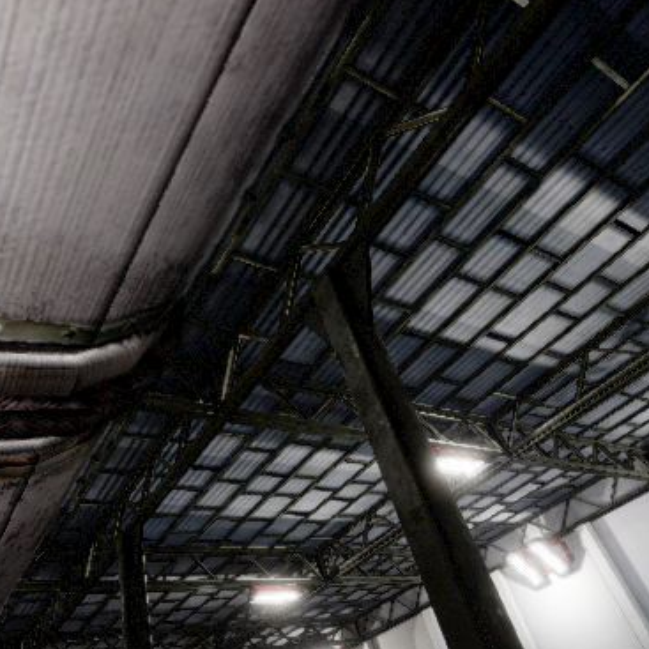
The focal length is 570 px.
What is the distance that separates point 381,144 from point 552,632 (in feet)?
61.5

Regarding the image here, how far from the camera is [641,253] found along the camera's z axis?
11.1 meters

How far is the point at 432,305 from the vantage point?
412 inches

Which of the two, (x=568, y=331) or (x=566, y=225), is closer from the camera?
(x=566, y=225)

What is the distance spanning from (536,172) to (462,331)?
3446mm

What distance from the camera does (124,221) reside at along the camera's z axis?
52 cm

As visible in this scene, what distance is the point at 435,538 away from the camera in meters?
5.06

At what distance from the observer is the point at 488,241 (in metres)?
9.67

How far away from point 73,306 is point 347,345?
242 inches

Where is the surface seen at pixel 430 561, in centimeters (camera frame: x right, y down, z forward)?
(93, 214, 505)

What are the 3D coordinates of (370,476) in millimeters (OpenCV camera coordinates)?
(1172, 4128, 15099)

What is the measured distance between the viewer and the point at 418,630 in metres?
23.7

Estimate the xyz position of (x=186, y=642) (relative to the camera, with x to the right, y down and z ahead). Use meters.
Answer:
(-5.44, 12.55, 20.72)

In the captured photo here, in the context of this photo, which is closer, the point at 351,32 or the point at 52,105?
the point at 52,105

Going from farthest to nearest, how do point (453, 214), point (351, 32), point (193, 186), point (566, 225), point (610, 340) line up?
point (610, 340) > point (566, 225) > point (453, 214) > point (351, 32) > point (193, 186)

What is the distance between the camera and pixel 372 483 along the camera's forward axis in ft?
50.3

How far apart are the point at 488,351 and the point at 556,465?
182 inches

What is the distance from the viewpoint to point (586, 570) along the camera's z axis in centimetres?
1904

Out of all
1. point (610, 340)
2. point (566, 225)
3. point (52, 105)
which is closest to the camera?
point (52, 105)

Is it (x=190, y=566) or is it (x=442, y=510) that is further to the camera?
(x=190, y=566)

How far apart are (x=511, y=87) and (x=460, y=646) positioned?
6500 millimetres

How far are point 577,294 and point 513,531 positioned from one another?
1309 cm

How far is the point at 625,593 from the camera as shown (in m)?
17.8
